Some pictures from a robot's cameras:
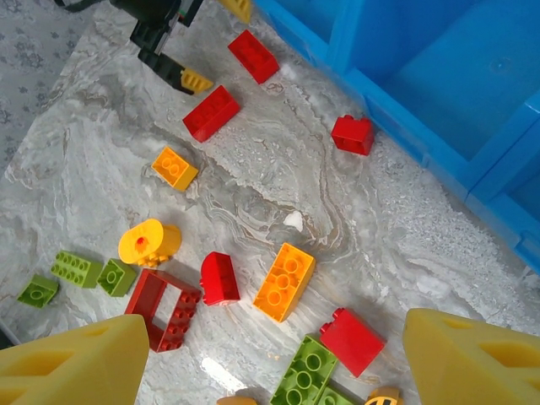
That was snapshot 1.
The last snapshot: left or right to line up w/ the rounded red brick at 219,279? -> left
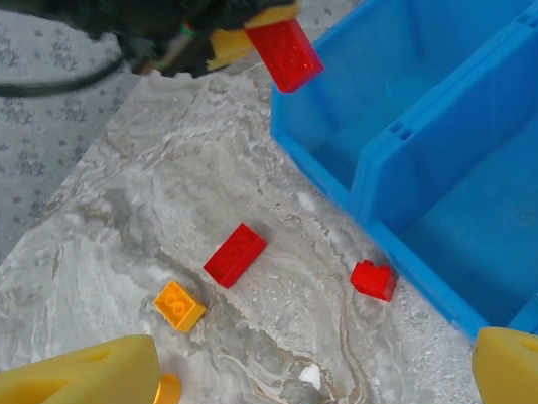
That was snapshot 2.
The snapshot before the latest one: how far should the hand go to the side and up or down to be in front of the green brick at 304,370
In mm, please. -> right by 27 / down by 168
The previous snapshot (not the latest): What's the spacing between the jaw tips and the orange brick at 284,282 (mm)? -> 202
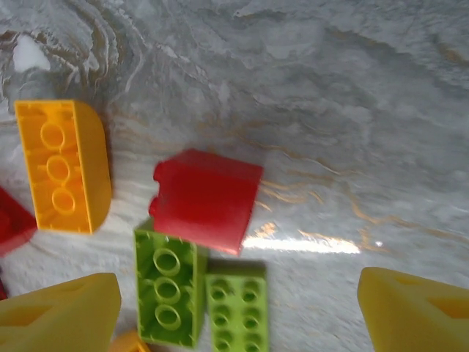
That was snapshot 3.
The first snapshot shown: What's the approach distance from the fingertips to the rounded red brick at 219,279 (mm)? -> 177
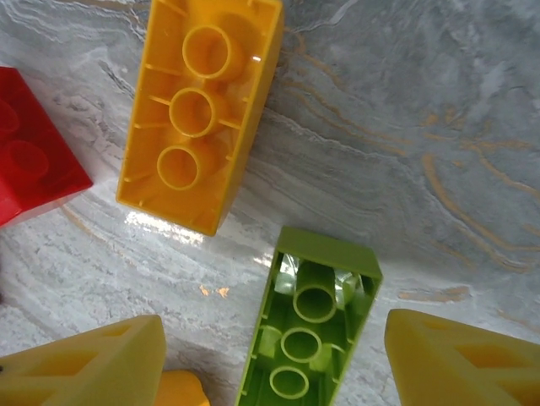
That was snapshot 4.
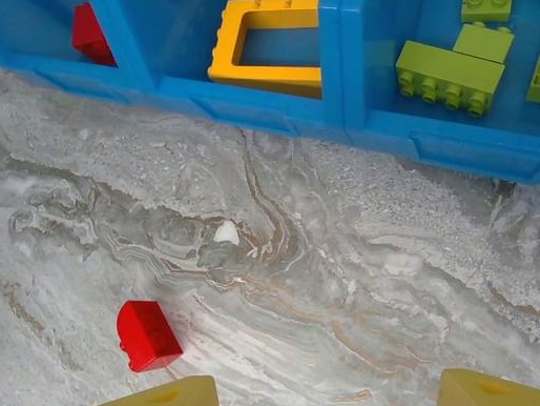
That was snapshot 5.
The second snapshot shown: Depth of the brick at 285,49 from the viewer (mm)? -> 268
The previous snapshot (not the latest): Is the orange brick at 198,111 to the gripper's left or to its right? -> left
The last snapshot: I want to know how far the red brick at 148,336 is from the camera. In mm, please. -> 283
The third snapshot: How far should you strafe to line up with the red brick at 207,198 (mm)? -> left by 12
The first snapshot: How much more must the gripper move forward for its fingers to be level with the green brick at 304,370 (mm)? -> 115
